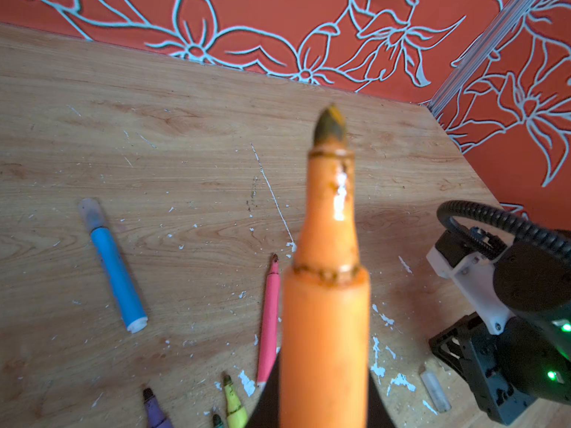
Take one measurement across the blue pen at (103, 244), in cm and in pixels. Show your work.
True size ≈ 13.9 cm
Opposite edges: (84, 198), (140, 329)
Size in pixels = √((140 - 84)² + (329 - 198)²) = 142 px
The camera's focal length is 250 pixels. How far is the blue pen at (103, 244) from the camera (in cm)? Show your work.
Distance from the camera = focal length · true size / size in pixels = 250 · 13.9 / 142 = 24.5 cm
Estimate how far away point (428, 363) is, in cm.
30.3
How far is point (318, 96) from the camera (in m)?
0.56
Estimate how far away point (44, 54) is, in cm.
34.2
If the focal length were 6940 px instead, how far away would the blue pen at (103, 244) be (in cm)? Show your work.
Distance from the camera = focal length · true size / size in pixels = 6940 · 13.9 / 142 = 679.3 cm
